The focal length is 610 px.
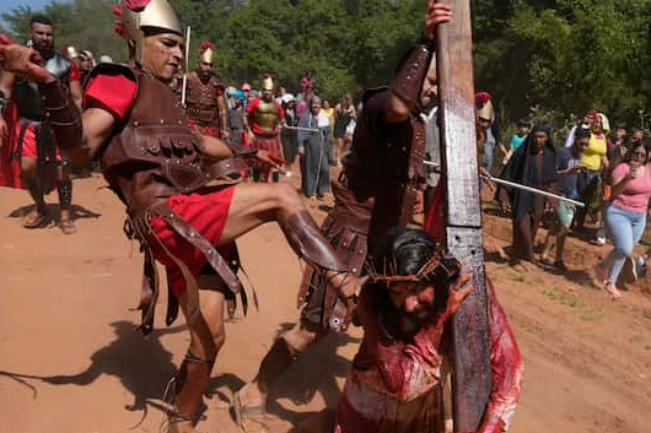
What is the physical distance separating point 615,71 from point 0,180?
11.8 meters

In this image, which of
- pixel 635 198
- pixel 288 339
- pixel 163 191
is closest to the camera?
pixel 163 191

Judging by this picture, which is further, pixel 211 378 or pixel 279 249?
pixel 279 249

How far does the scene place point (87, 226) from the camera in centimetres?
738

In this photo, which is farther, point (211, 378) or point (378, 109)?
point (211, 378)

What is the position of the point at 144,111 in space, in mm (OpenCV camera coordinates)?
(-863, -503, 2959)

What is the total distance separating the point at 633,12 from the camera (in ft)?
53.4

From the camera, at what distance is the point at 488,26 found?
72.8 feet

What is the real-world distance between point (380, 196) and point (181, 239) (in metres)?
1.16

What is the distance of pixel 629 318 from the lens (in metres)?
6.34

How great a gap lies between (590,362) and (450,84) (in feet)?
11.2

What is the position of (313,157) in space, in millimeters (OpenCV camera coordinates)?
(-233, -1194, 12516)

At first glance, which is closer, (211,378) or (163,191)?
(163,191)

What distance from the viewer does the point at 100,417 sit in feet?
11.0

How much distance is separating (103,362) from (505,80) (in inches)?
748

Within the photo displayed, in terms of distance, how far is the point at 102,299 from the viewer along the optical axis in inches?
197

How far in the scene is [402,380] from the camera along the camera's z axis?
2595mm

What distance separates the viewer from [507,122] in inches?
779

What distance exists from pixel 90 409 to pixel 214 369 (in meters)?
0.92

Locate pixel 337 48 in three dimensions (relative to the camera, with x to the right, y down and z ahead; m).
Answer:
(0.65, -9.22, 33.91)

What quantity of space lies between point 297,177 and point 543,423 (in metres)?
12.2

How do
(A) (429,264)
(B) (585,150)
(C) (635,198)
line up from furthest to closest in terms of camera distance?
(B) (585,150)
(C) (635,198)
(A) (429,264)

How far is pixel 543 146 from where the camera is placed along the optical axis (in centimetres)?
822
